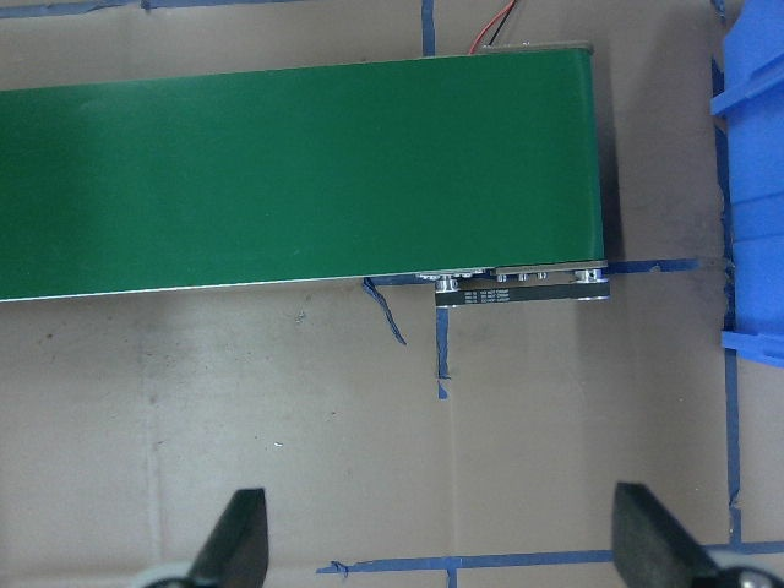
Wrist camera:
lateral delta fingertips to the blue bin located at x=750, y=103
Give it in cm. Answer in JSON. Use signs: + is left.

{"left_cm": -26}

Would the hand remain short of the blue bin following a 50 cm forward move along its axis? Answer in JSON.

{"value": false}

